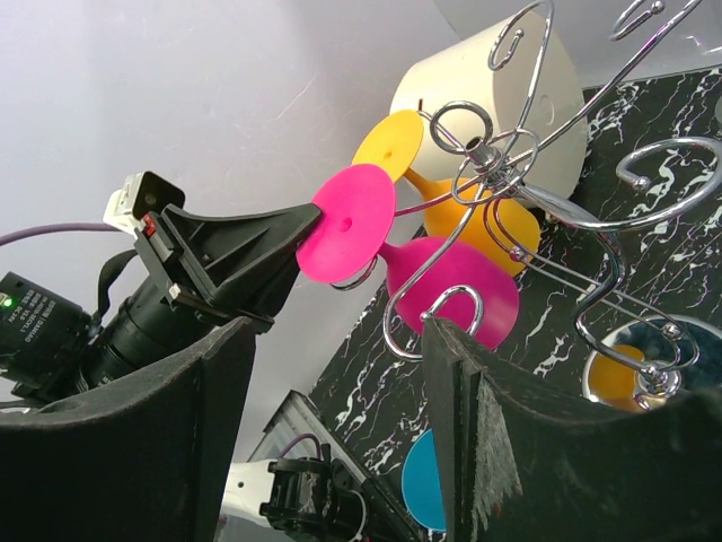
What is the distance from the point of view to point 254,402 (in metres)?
0.818

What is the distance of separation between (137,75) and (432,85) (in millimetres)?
411

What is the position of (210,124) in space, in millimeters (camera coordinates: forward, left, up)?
(676, 232, 230)

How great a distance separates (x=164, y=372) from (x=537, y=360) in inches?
20.07

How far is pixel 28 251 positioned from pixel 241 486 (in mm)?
437

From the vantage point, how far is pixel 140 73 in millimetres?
618

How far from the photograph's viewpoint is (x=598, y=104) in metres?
0.694

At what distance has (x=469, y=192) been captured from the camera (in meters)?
0.273

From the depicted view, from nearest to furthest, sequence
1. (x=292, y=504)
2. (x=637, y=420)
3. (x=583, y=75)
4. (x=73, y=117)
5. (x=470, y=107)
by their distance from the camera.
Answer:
(x=637, y=420)
(x=470, y=107)
(x=292, y=504)
(x=73, y=117)
(x=583, y=75)

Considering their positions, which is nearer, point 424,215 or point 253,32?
point 424,215

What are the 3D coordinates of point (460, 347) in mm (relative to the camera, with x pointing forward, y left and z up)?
(110, -25, -18)

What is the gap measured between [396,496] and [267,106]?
1.982ft

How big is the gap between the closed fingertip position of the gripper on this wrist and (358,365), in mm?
629

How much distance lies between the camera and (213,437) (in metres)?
0.105

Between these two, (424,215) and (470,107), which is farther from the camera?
(424,215)

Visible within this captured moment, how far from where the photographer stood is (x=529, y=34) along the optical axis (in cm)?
55.1

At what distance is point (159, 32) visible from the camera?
2.026 feet

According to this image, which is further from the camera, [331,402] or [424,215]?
[331,402]

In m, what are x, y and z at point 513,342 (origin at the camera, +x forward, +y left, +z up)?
(0.567, -0.194, -0.086)

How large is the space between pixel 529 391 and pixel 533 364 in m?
0.490

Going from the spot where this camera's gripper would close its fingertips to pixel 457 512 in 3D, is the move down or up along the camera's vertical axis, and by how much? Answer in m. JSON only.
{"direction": "down", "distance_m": 0.039}

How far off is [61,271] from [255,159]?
32.8cm

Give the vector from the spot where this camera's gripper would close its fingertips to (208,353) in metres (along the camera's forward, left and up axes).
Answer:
(-0.045, 0.028, -0.002)

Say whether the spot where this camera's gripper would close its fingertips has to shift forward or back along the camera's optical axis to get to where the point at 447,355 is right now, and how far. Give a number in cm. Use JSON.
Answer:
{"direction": "back", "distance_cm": 3.7}

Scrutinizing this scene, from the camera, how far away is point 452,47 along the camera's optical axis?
23.11 inches

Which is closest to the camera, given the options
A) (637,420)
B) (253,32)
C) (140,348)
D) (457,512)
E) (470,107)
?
(637,420)

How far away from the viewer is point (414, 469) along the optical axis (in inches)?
14.78
